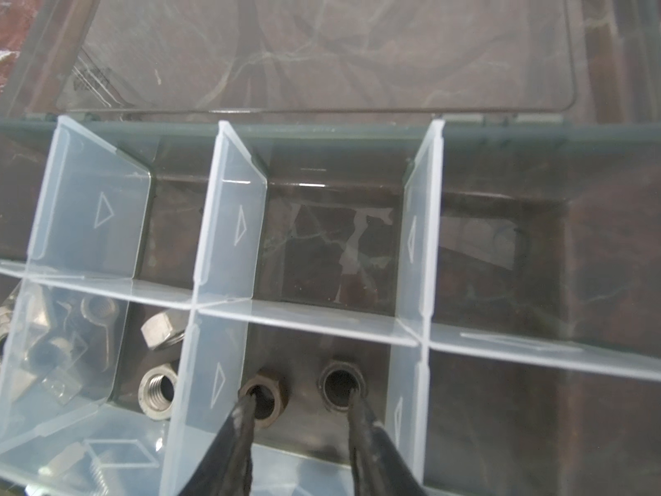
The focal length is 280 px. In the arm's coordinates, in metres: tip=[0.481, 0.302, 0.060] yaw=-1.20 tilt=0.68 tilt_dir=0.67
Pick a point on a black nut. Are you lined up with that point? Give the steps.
Black nut: at (265, 386)
Where the gripper would land if lowered straight down: (314, 377)
Gap right in the picture ~ -0.023 m
Gap up in the picture ~ -0.004 m
Picture right, in the arm's axes = (cos(yaw), sin(yaw)) = (cos(-1.20), sin(-1.20)) = (0.362, -0.932)
Picture up, in the arm's axes = (-sin(yaw), cos(yaw)) = (0.932, 0.362)
Move = gap right * picture right + gap up * picture up = -0.023 * (0.362, -0.932) + (-0.004) * (0.932, 0.362) = (-0.012, 0.020) m
New position = tip + move = (0.481, 0.302) + (-0.012, 0.020) = (0.469, 0.322) m
Distance to move = sqrt((-0.012)**2 + 0.020**2) = 0.023 m
Lined up (within 0.02 m)? 0.023 >= 0.02, so no
